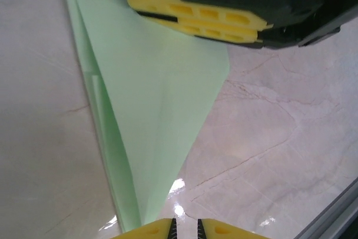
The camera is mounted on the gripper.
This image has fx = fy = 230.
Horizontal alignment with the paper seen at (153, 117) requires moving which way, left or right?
left

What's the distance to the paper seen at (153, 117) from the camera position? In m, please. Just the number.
0.127

